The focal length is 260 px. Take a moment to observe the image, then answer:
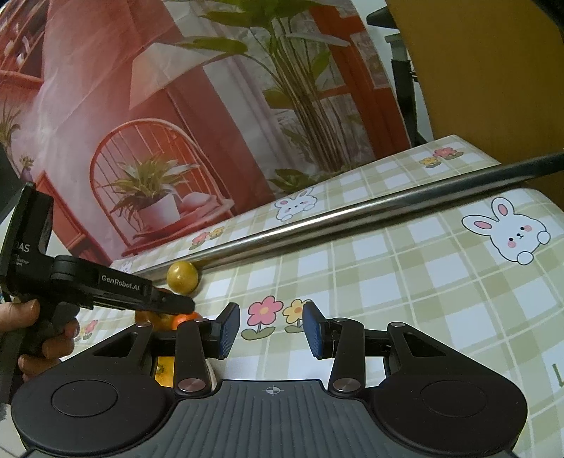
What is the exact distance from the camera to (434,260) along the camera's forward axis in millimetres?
216

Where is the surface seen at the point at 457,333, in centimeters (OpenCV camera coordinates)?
(13.8, 6.4, 15.3)

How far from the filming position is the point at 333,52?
47.2 cm

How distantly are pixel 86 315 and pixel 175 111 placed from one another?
0.545 meters

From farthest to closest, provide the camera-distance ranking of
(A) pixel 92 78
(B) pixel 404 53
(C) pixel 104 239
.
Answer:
1. (C) pixel 104 239
2. (B) pixel 404 53
3. (A) pixel 92 78

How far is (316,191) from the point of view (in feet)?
1.456

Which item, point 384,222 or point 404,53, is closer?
point 384,222

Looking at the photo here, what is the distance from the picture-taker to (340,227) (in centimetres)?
30.3

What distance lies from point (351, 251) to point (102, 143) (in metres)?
0.740

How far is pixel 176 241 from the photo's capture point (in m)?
0.574

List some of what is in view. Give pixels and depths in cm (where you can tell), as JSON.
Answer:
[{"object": "yellow round fruit", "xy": [182, 277], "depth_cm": 35.6}, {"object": "tangerine", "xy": [185, 319]}, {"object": "steel bar", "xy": [352, 215], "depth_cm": 29.4}]

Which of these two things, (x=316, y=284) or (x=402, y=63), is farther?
(x=402, y=63)

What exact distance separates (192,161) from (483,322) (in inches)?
27.32

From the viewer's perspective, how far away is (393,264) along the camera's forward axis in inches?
9.40

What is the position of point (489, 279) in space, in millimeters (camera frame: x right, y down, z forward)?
(184, 27, 166)

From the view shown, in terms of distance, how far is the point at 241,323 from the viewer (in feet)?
0.913

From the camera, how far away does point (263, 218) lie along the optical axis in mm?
455

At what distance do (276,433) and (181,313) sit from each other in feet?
0.760
